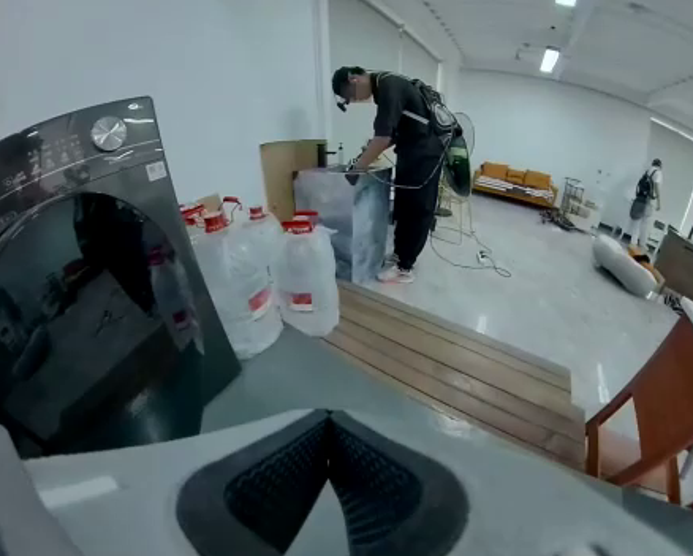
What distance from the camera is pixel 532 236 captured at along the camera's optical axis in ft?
9.198

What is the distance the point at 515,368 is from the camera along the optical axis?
941 mm

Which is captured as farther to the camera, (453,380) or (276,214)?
(276,214)

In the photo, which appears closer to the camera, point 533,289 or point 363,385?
point 363,385

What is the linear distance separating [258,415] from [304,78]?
1960mm

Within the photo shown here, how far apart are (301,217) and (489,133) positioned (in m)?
5.319

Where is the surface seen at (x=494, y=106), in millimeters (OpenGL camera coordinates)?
(3003, 3459, -3869)

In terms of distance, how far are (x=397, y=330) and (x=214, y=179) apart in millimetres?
1257

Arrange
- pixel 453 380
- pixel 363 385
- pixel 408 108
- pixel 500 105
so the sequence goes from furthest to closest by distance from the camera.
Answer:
pixel 500 105
pixel 408 108
pixel 453 380
pixel 363 385

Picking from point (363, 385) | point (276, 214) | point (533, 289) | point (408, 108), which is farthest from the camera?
point (533, 289)

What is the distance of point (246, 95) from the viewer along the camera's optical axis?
1118 mm

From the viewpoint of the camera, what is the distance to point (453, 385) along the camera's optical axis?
2.754 ft

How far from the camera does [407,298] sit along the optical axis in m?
1.620

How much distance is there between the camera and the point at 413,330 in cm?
114.9

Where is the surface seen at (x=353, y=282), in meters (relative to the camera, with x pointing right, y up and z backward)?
(0.050, -0.032, -1.670)

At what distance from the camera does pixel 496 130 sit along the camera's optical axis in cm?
408.3

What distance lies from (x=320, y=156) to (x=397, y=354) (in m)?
1.449

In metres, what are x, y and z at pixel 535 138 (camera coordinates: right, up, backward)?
(3.744, 2.773, -3.705)

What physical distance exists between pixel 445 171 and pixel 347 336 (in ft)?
4.133

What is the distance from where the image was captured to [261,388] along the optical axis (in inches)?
27.82

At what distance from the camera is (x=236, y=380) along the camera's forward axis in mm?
722

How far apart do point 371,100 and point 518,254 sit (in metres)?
2.145

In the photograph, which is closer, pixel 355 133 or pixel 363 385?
pixel 363 385
